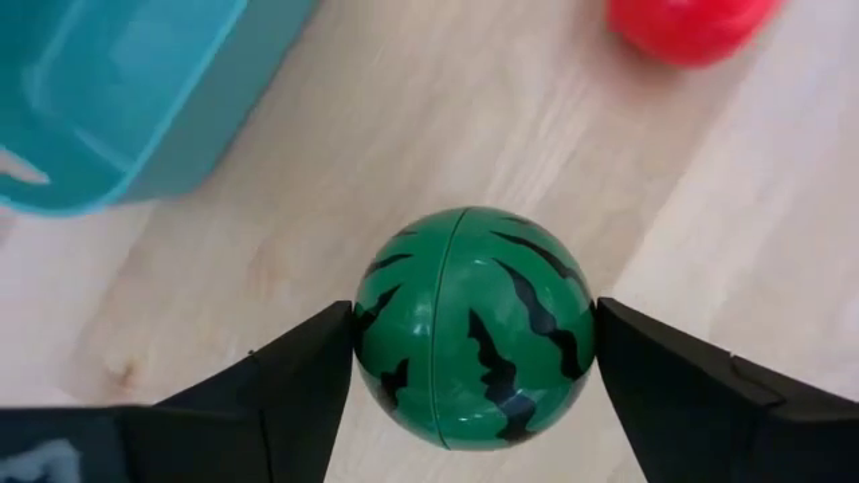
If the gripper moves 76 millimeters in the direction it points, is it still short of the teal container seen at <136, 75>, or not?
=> yes
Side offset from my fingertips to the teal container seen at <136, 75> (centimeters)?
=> left 13.4 centimeters
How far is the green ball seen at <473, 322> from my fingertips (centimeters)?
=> 2.1 centimeters
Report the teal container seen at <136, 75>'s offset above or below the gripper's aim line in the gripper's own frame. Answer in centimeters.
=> up 5.9 centimeters
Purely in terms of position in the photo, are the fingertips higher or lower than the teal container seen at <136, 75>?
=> lower
